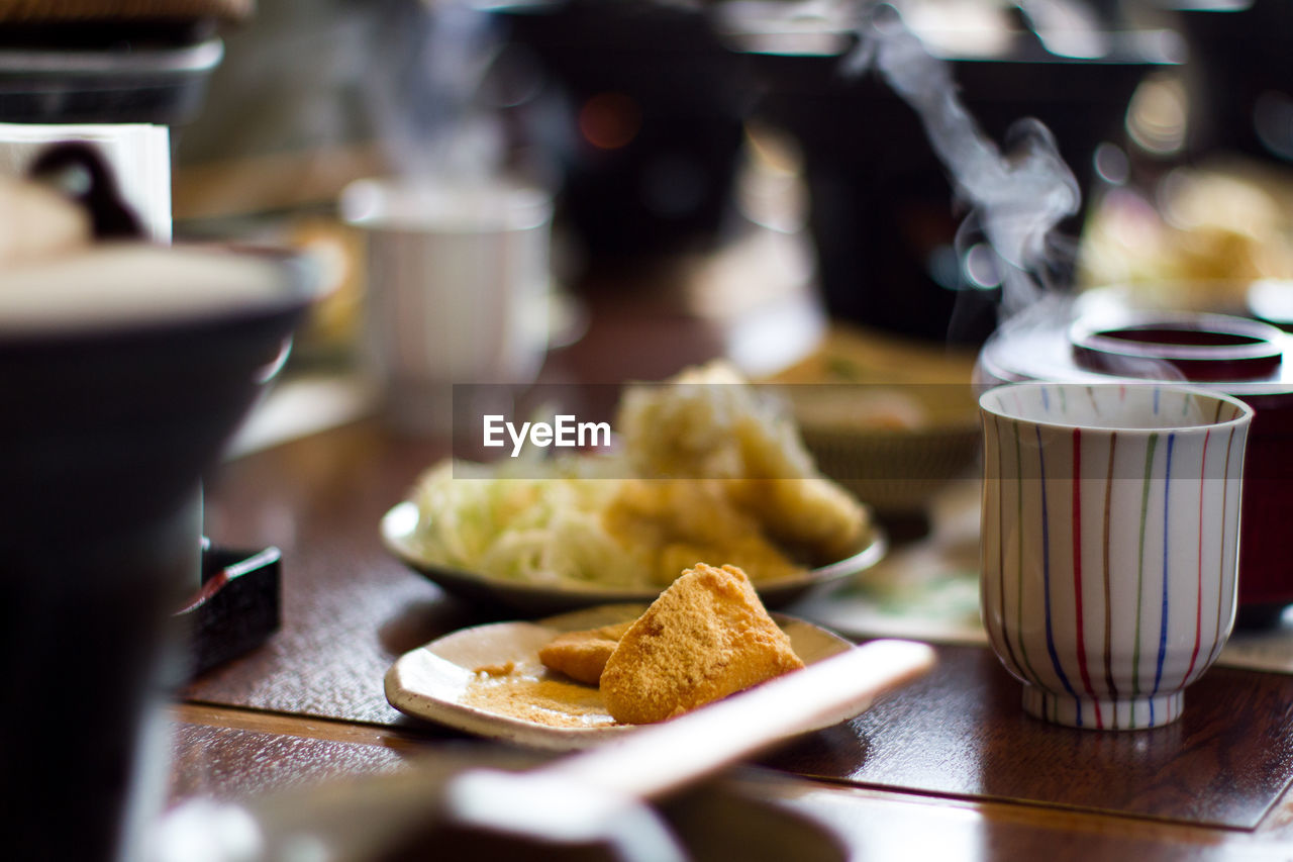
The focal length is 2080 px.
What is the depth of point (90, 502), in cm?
39.2
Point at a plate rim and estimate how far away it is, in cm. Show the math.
Location: (522, 727)
Opposite edges: (395, 706), (853, 641)
Span in pixels = sqrt((853 - 395)^2 + (706 - 641)^2) = 463 px
Actual span ≈ 11.5 cm
Distance from the camera = focal length * actual span / span in pixels = 2080 * 11.5 / 463 = 51.7 cm
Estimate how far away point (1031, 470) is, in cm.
55.0
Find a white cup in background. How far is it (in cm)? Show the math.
Location: (451, 287)
Opposite edges: (439, 433), (461, 181)
Span in pixels = sqrt((461 - 439)^2 + (433 - 181)^2) = 253 px
Actual span ≈ 10.9 cm
Distance from the camera = focal length * actual span / span in pixels = 2080 * 10.9 / 253 = 89.6 cm
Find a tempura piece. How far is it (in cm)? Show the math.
Location: (741, 456)
Opposite edges: (630, 388), (863, 536)
Span in pixels = sqrt((863 - 630)^2 + (536 - 388)^2) = 276 px
Actual span ≈ 8.6 cm
Distance from the camera = focal length * actual span / span in pixels = 2080 * 8.6 / 276 = 64.8 cm
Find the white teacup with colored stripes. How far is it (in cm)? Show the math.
Location: (1108, 544)
Opposite edges: (1100, 728), (1116, 383)
Span in pixels = sqrt((1116 - 1100)^2 + (728 - 383)^2) = 345 px
Actual span ≈ 9.0 cm
Distance from the camera = focal length * actual span / span in pixels = 2080 * 9.0 / 345 = 54.3 cm
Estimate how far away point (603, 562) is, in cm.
62.7
